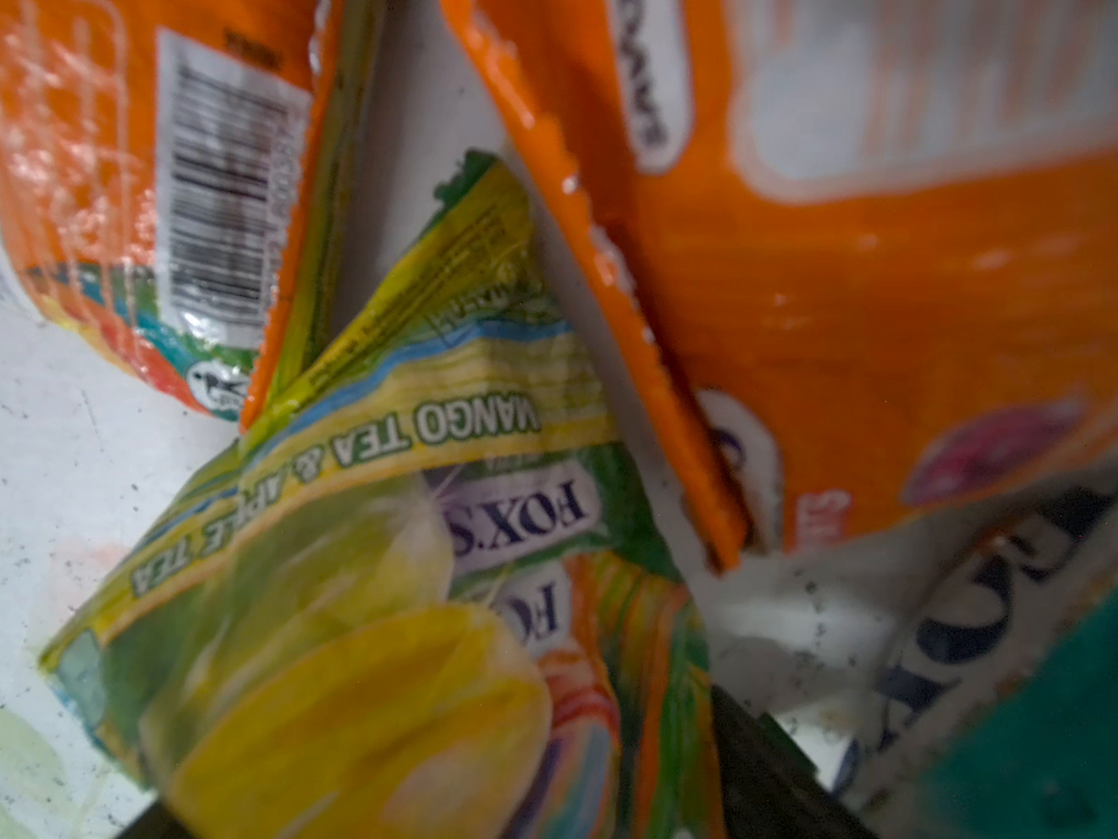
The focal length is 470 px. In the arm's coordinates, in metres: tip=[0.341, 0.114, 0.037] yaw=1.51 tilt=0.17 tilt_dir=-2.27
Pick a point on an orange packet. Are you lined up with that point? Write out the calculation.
Orange packet: at (871, 187)
Where the gripper would land: (500, 626)
Gap right in the picture ≈ 0.030 m
Gap up in the picture ≈ 0.085 m
Picture right, in the arm's axes = (cos(yaw), sin(yaw)) = (cos(1.51), sin(1.51)) = (0.061, 0.998)
Picture up, in the arm's axes = (-sin(yaw), cos(yaw)) = (-0.998, 0.061)
Move = gap right · picture right + gap up · picture up = 0.030 · (0.061, 0.998) + 0.085 · (-0.998, 0.061) = (-0.083, 0.035) m
New position = tip + move = (0.341, 0.114) + (-0.083, 0.035) = (0.258, 0.149) m
Distance to move = √((-0.083)² + 0.035²) = 0.090 m
Lined up (within 0.02 m)? 0.090 ≥ 0.02, so no
